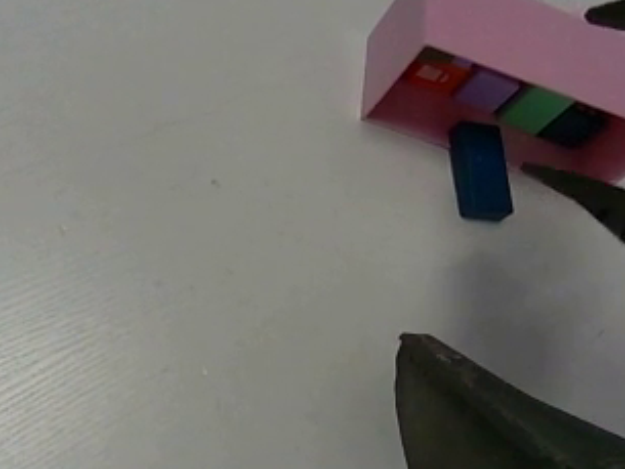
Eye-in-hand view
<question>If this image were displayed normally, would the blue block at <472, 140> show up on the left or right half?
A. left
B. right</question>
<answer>B</answer>
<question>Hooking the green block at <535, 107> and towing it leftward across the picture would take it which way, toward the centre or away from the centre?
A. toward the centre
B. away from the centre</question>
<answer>A</answer>
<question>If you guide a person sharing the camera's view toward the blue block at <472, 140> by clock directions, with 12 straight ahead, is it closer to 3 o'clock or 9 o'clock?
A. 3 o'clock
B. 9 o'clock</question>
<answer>A</answer>
